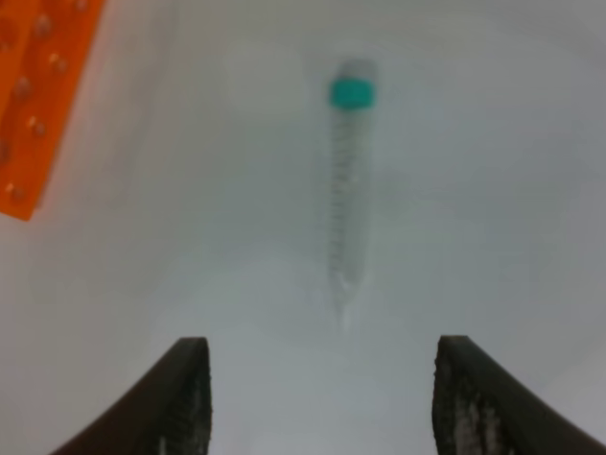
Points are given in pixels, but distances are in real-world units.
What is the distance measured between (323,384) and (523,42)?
0.179 m

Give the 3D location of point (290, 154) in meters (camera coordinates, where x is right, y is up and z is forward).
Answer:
(-0.006, 0.035, 0.274)

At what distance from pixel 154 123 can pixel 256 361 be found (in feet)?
0.409

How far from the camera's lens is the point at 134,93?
286 mm

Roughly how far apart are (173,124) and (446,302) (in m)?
0.154

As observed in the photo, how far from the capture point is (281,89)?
277 mm

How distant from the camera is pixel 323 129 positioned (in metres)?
0.273

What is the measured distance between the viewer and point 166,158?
281 mm

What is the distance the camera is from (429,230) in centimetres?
26.3

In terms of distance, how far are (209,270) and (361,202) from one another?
0.078m

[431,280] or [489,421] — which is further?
[431,280]

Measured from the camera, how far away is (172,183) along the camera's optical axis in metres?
0.280

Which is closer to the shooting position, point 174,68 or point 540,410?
point 540,410

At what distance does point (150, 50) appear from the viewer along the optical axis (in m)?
0.287

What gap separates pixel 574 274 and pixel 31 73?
257 mm

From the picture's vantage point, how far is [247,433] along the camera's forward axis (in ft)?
0.870

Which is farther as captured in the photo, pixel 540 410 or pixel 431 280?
pixel 431 280

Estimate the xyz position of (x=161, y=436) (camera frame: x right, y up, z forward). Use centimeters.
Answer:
(-2.1, -3.1, 8.6)

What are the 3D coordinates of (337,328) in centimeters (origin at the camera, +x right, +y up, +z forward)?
(1.6, -4.6, 26.4)

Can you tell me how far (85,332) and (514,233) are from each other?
205 millimetres

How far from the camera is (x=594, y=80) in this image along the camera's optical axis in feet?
0.852
